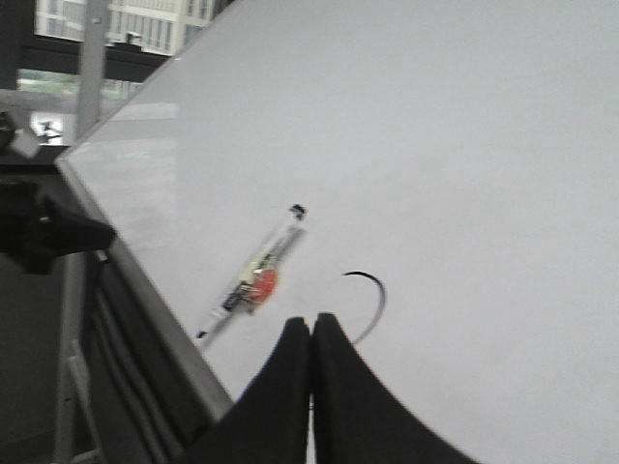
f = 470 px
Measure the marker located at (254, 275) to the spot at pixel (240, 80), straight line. 14.9 inches.
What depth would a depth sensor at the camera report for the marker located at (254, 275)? 15.7 inches.
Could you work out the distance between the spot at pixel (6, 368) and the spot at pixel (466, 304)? 44.0 inches.
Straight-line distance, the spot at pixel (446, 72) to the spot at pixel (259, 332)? 11.8 inches.
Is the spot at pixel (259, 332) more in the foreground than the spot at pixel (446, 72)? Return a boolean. True
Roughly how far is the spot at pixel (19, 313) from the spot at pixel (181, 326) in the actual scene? 30.8 inches.
